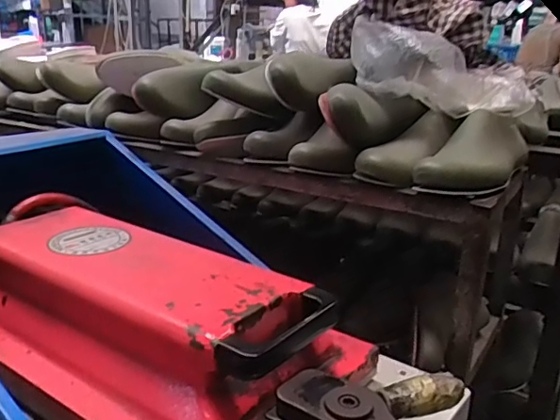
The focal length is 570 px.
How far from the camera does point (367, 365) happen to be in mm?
641

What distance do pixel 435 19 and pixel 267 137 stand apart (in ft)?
0.967

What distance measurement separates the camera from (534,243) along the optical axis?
102.2cm

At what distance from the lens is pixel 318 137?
0.827m

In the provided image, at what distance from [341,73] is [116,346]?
502 mm

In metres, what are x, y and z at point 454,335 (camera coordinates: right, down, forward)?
(0.226, 0.163, 0.731)

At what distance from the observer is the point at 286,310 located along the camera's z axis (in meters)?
0.579

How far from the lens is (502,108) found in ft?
2.677

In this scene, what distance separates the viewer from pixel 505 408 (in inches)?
40.19

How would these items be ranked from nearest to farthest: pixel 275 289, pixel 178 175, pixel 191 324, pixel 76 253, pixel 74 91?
pixel 191 324
pixel 275 289
pixel 76 253
pixel 74 91
pixel 178 175

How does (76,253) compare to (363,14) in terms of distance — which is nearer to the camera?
(76,253)

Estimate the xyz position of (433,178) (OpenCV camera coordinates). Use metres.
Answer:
(0.180, -0.037, 0.665)

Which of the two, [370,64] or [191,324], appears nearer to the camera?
[191,324]

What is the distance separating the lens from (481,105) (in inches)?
31.61

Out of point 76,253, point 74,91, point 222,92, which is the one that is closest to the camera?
point 76,253

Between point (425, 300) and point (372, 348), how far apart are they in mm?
213

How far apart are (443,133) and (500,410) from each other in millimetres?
568

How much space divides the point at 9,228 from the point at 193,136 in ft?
0.960

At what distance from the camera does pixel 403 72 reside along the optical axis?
0.775 m

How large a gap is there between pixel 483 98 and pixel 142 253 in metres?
0.518

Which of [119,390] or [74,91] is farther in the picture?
[74,91]

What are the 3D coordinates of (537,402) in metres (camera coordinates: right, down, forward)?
(0.444, 0.332, 0.974)

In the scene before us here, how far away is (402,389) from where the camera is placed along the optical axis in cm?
53.1
